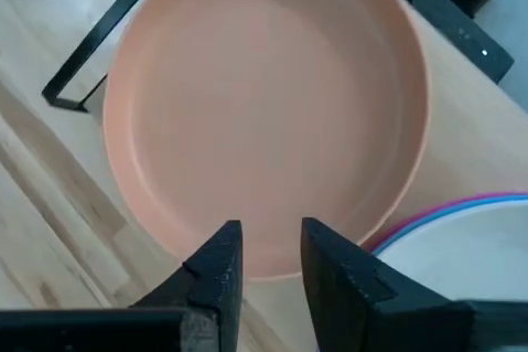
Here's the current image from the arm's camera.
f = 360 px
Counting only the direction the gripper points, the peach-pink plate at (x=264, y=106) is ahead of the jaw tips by 13.3 cm.
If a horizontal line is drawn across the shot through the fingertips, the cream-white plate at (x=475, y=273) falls below it.
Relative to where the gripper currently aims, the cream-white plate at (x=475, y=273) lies 11.7 cm right and 6.1 cm down.
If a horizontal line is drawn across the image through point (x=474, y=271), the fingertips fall above it.
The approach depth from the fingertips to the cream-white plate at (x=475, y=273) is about 6.4 cm.
